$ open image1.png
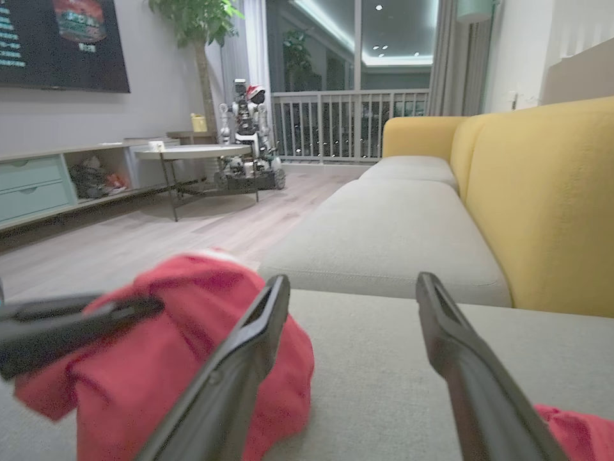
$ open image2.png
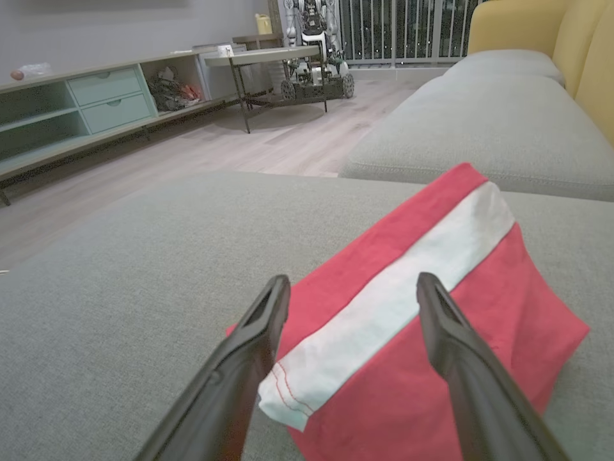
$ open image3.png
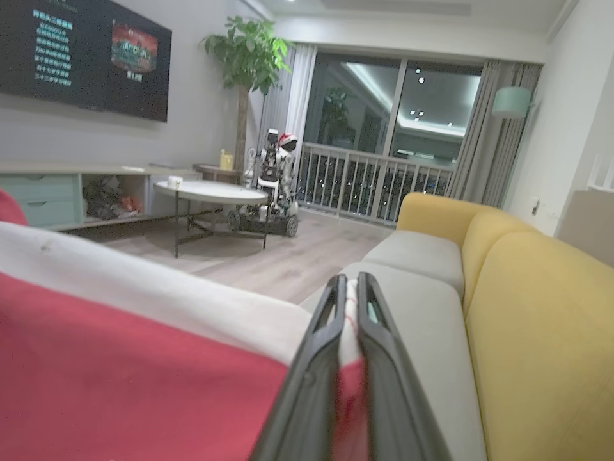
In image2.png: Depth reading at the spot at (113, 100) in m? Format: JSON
{"result_m": 2.10}

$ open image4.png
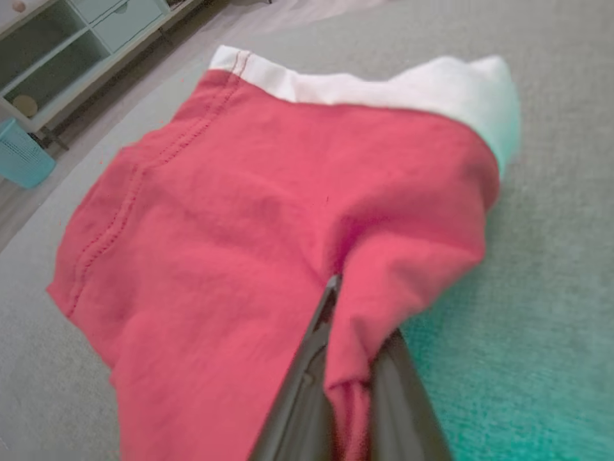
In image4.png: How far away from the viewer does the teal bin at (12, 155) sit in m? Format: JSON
{"result_m": 1.60}

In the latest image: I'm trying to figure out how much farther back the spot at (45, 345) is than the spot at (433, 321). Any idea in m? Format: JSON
{"result_m": 0.12}

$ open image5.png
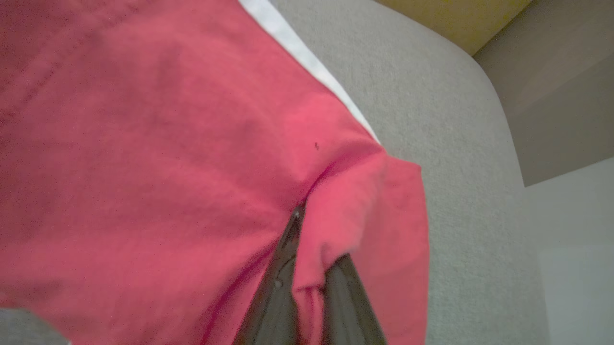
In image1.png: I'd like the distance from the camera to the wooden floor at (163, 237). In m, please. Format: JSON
{"result_m": 2.04}

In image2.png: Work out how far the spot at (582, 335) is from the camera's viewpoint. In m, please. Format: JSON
{"result_m": 0.15}

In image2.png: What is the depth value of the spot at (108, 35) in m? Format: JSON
{"result_m": 2.33}

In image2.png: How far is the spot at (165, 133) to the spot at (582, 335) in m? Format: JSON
{"result_m": 2.89}

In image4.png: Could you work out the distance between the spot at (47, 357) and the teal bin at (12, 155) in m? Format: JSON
{"result_m": 1.87}

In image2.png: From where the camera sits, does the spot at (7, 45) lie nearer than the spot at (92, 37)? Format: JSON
{"result": true}

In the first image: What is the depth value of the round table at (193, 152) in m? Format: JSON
{"result_m": 2.33}

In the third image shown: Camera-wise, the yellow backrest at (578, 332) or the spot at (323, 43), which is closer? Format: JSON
{"result": "yellow backrest at (578, 332)"}

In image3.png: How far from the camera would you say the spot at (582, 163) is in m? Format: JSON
{"result_m": 1.38}

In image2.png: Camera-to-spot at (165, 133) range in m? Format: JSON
{"result_m": 2.64}

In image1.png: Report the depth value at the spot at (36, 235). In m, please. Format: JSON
{"result_m": 2.23}

